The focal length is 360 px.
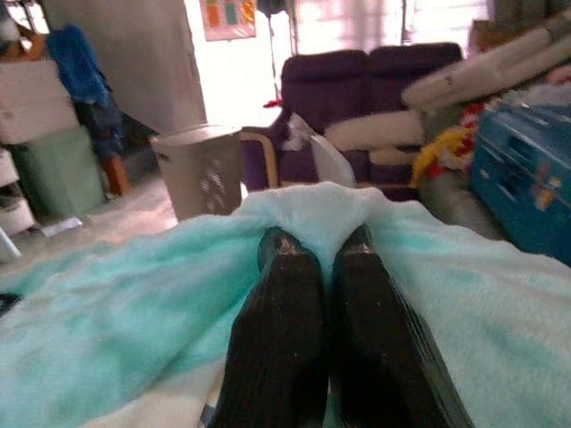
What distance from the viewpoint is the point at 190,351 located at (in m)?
0.099

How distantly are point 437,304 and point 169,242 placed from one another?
8.5cm

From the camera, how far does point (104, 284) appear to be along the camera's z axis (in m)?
0.134

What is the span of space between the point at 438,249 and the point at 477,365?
4.1 cm

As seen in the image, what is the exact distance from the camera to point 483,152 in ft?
3.222

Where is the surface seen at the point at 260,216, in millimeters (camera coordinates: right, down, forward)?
(-8, 1, 103)

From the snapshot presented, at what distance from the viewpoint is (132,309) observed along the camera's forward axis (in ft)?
0.348

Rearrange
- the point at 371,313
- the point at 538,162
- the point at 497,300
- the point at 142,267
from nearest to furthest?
the point at 371,313 < the point at 497,300 < the point at 142,267 < the point at 538,162

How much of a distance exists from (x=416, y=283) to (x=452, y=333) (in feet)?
0.055

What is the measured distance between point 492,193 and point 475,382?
0.959m

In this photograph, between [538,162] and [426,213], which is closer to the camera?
[426,213]

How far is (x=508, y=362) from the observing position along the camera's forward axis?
7.8 cm

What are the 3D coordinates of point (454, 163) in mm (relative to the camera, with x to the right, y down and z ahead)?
(575, -164, 1248)

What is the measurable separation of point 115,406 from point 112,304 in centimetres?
3.3

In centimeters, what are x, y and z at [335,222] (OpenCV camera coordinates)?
(1.2, 0.3, 9.2)

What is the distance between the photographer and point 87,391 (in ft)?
0.298

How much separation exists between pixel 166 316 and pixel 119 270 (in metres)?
0.046

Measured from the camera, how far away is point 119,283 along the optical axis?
0.414 ft

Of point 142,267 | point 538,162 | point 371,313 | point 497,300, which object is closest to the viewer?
point 371,313

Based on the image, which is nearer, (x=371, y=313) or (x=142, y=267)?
(x=371, y=313)

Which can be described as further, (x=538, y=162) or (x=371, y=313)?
(x=538, y=162)

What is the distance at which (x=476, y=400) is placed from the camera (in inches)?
2.91

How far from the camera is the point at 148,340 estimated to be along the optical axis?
98mm
